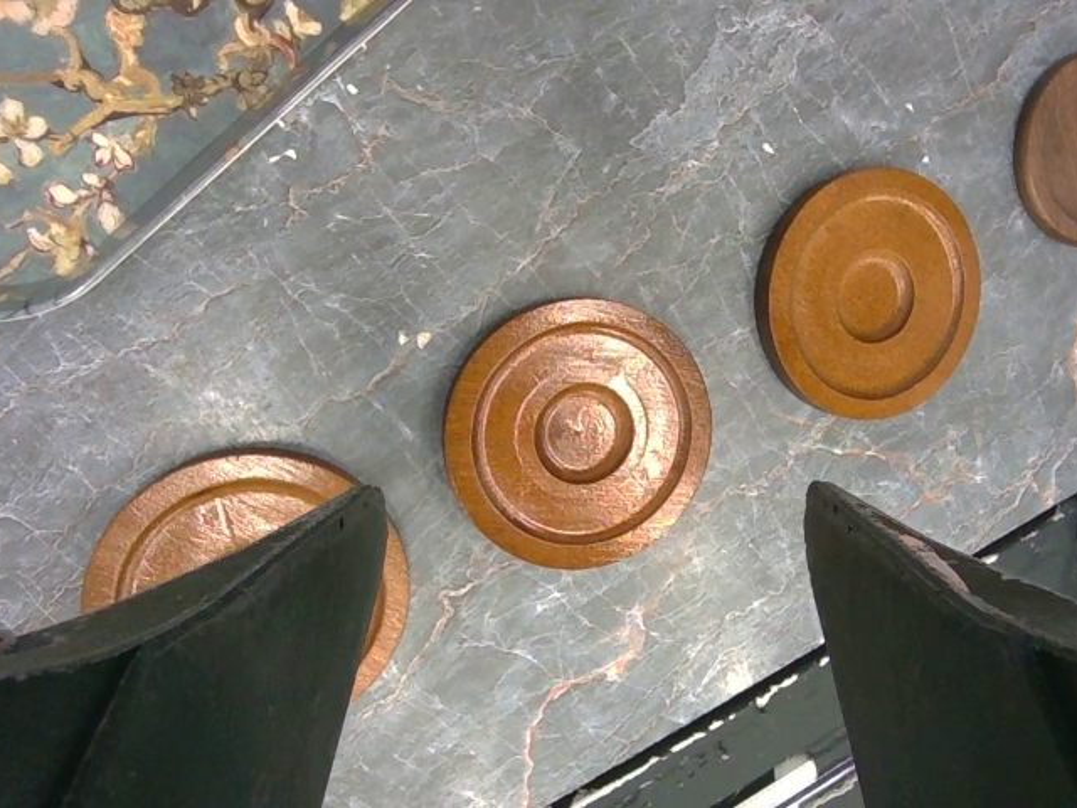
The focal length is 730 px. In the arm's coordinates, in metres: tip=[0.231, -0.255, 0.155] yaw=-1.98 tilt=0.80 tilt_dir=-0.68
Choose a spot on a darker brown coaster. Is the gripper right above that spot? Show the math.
Darker brown coaster: at (576, 411)
Going straight down, the gripper lands at: (498, 415)
Error right in the picture ~ 0.031 m
Error up in the picture ~ 0.001 m
Picture right, in the arm's axes = (cos(yaw), sin(yaw)) = (cos(-1.98), sin(-1.98)) = (-0.398, -0.917)
Picture up, in the arm's axes = (-sin(yaw), cos(yaw)) = (0.917, -0.398)
Move = error right * picture right + error up * picture up = 0.031 * (-0.398, -0.917) + 0.001 * (0.917, -0.398) = (-0.011, -0.029) m
Target = tip + move = (0.231, -0.255) + (-0.011, -0.029) = (0.220, -0.284) m
Length of the move = sqrt((-0.011)**2 + (-0.029)**2) = 0.031 m
Lined up (within 0.02 m)? 0.031 >= 0.02, so no
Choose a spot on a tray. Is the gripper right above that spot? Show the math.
Tray: at (61, 101)
Going straight down, the gripper lands at: (498, 415)
Error right in the picture ~ -0.138 m
Error up in the picture ~ 0.106 m
Picture right, in the arm's axes = (cos(yaw), sin(yaw)) = (cos(-1.98), sin(-1.98)) = (-0.398, -0.917)
Picture up, in the arm's axes = (-sin(yaw), cos(yaw)) = (0.917, -0.398)
Move = error right * picture right + error up * picture up = -0.138 * (-0.398, -0.917) + 0.106 * (0.917, -0.398) = (0.152, 0.084) m
Target = tip + move = (0.231, -0.255) + (0.152, 0.084) = (0.383, -0.171) m
Length of the move = sqrt(0.152**2 + 0.084**2) = 0.174 m
Lined up (within 0.02 m)? 0.174 >= 0.02, so no
